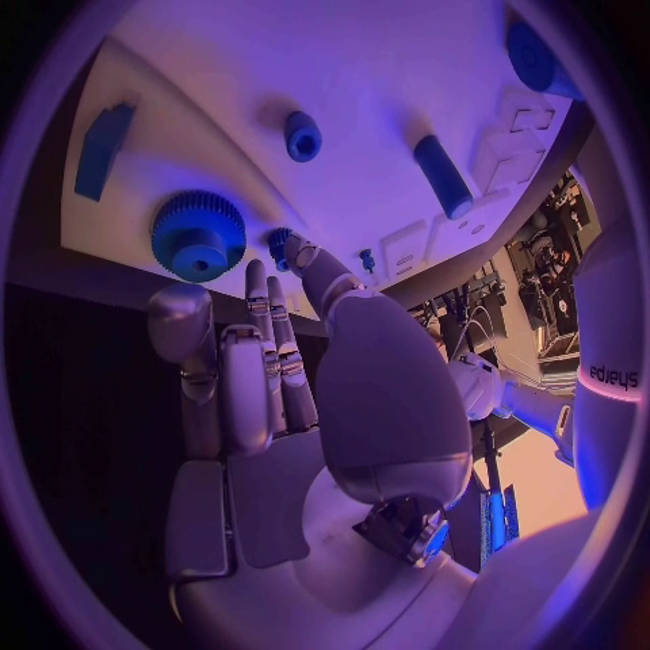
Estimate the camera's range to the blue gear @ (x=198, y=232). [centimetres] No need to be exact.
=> 8
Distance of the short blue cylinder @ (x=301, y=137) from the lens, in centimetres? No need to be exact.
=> 5
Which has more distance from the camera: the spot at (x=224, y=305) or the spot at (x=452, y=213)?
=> spot at (x=224, y=305)
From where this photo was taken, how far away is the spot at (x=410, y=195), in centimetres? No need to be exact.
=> 12
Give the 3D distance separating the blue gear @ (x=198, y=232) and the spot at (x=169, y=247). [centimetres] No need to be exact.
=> 2
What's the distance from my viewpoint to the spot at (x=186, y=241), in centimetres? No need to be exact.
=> 8
